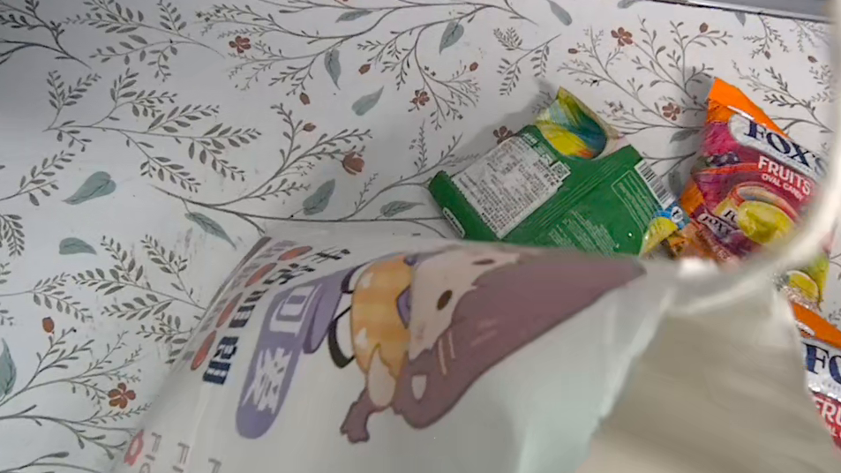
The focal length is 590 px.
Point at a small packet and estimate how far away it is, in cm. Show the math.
Pixel: (755, 170)
Endpoints: (694, 165), (810, 197)
Apparent span = √((810 - 694)² + (197 - 165)²) = 120 px
Actual span ≈ 8.5 cm
Distance from the camera = focal length × actual span / apparent span = 590 × 8.5 / 120 = 41.8 cm
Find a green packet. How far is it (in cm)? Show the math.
Pixel: (532, 196)
Endpoints: (435, 174), (675, 199)
Apparent span = √((675 - 435)² + (199 - 174)²) = 241 px
Actual span ≈ 17.5 cm
Distance from the camera = focal length × actual span / apparent span = 590 × 17.5 / 241 = 42.8 cm
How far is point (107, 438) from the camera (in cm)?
35.4
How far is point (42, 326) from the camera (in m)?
0.368
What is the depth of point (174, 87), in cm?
43.7
